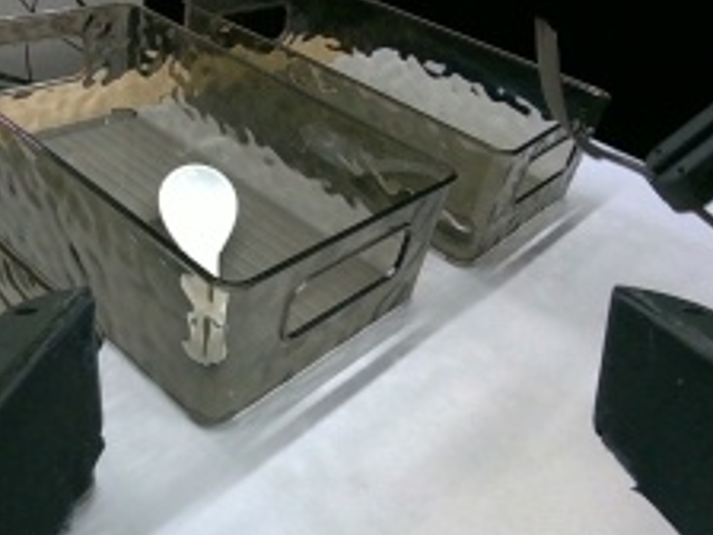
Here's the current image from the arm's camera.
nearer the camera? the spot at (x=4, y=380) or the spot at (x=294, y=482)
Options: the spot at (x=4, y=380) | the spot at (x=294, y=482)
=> the spot at (x=4, y=380)
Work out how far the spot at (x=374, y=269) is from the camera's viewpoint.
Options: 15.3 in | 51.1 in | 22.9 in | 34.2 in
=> 15.3 in
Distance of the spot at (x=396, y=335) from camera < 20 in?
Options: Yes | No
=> Yes
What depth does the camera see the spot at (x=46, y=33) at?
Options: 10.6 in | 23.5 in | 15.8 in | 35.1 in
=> 15.8 in
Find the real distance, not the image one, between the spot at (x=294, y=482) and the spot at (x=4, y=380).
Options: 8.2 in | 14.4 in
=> 8.2 in
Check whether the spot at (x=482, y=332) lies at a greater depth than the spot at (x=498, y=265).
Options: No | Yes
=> No
